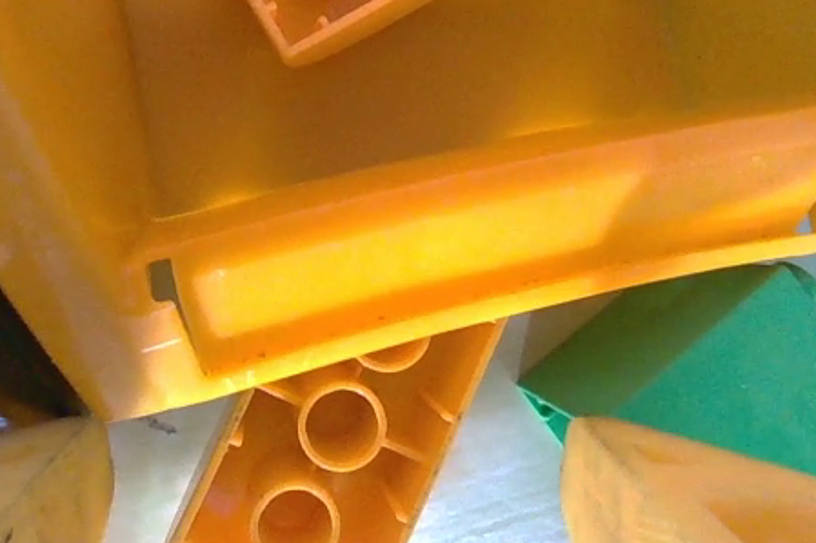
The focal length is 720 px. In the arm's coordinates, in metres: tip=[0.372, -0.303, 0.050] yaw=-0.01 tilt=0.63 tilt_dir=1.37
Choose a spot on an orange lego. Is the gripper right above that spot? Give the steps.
Orange lego: at (309, 494)
Where the gripper would land: (325, 392)
Offset right in the picture ≈ -0.002 m
Offset up in the picture ≈ -0.015 m
Picture right, in the arm's axes = (cos(yaw), sin(yaw)) = (cos(-0.01), sin(-0.01)) = (1.000, -0.010)
Picture up, in the arm's axes = (-sin(yaw), cos(yaw)) = (0.010, 1.000)
Move = offset right × picture right + offset up × picture up = -0.002 × (1.000, -0.010) + (-0.015) × (0.010, 1.000) = (-0.002, -0.015) m
Target = tip + move = (0.372, -0.303) + (-0.002, -0.015) = (0.370, -0.318) m
Distance to move = √((-0.002)² + (-0.015)²) = 0.015 m
Lined up (within 0.02 m)? 0.015 < 0.02, so yes
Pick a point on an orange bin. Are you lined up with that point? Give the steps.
Orange bin: at (660, 95)
Where the gripper would land: (325, 392)
Offset right in the picture ≈ 0.064 m
Offset up in the picture ≈ 0.051 m
Picture right, in the arm's axes = (cos(yaw), sin(yaw)) = (cos(-0.01), sin(-0.01)) = (1.000, -0.010)
Picture up, in the arm's axes = (-sin(yaw), cos(yaw)) = (0.010, 1.000)
Move = offset right × picture right + offset up × picture up = 0.064 × (1.000, -0.010) + 0.051 × (0.010, 1.000) = (0.065, 0.050) m
Target = tip + move = (0.372, -0.303) + (0.065, 0.050) = (0.437, -0.253) m
Distance to move = √(0.065² + 0.050²) = 0.082 m
Lined up (within 0.02 m)? 0.082 ≥ 0.02, so no
